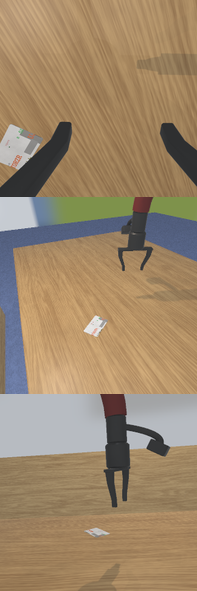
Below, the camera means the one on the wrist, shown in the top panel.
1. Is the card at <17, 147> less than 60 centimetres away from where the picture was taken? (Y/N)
Y
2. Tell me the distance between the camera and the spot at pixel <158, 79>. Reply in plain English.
The picture puts the spot at pixel <158, 79> at a depth of 26.3 centimetres.
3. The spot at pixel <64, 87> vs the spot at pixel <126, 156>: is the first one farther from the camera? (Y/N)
N
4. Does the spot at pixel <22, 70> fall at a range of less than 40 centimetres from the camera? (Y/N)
Y
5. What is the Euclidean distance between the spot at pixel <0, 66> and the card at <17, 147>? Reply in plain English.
A straight line from the spot at pixel <0, 66> to the card at <17, 147> would be 13.5 centimetres long.
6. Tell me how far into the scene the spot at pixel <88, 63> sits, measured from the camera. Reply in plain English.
The camera depth at the spot at pixel <88, 63> is 25.7 centimetres.
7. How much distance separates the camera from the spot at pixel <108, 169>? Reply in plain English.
The camera sees the spot at pixel <108, 169> at a depth of 34.6 centimetres.
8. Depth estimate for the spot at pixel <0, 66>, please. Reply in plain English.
The distance from the camera to the spot at pixel <0, 66> comes out to 26.3 centimetres.
